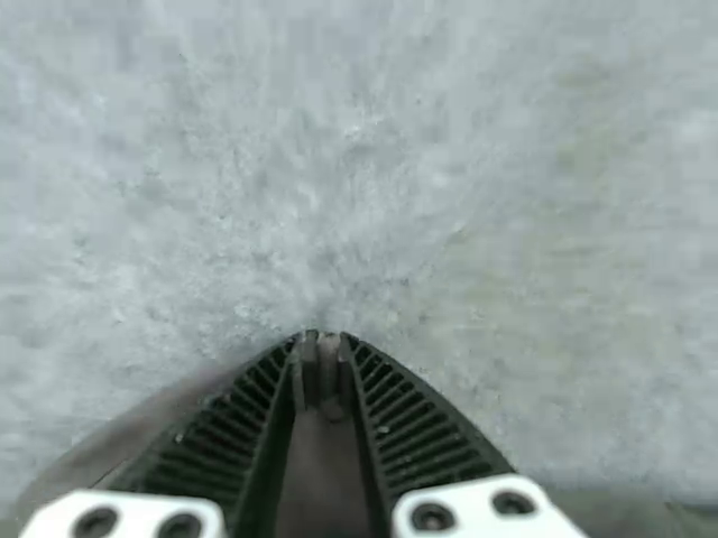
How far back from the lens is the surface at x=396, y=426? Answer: 9.4 centimeters
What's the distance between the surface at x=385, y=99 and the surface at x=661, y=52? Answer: 8.1 centimeters
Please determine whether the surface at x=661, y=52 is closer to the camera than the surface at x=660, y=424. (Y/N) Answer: Y
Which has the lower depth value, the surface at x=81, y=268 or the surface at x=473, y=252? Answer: the surface at x=81, y=268
